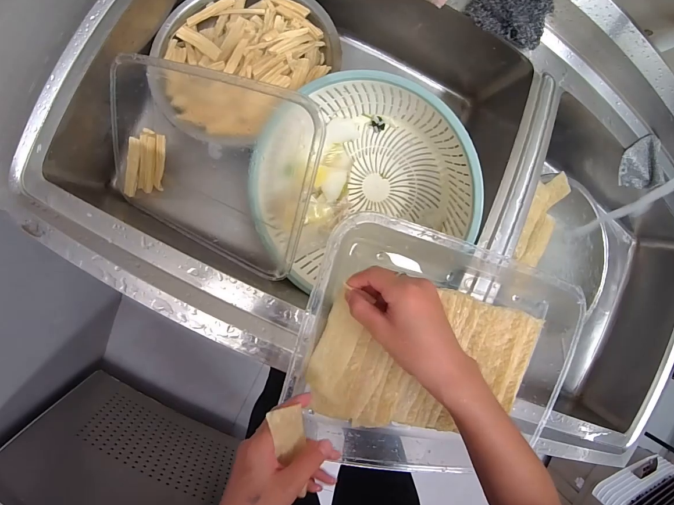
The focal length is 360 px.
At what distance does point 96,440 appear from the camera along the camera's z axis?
0.658 metres

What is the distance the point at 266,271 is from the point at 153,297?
154 mm

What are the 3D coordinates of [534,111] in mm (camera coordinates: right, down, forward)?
(249, -175, 372)

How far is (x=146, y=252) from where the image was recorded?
0.329m

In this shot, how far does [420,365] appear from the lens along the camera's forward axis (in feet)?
0.869

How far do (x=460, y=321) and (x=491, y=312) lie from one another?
39 mm

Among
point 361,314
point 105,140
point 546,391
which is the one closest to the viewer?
point 361,314

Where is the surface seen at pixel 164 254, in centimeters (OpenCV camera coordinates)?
(-17.5, 0.2, 33.4)

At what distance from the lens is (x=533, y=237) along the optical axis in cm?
49.8

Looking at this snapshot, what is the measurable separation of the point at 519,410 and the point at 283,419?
0.325 m

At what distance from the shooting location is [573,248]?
1.682 feet

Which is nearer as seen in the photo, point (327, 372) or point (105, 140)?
point (327, 372)

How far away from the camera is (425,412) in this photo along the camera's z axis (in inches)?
14.13

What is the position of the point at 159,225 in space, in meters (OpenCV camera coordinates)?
(-0.251, -0.040, 0.462)

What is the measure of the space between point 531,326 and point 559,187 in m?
0.268

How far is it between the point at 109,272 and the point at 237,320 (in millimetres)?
147

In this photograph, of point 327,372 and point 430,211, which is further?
point 430,211

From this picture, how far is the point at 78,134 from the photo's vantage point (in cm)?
35.6

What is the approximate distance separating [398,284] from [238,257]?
25.0cm

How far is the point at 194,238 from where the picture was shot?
45.7 centimetres

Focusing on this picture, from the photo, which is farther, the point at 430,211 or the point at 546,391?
the point at 546,391

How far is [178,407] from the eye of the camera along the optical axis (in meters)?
0.999

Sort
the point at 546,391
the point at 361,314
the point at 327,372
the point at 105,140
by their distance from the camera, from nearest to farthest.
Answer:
the point at 361,314 < the point at 327,372 < the point at 105,140 < the point at 546,391
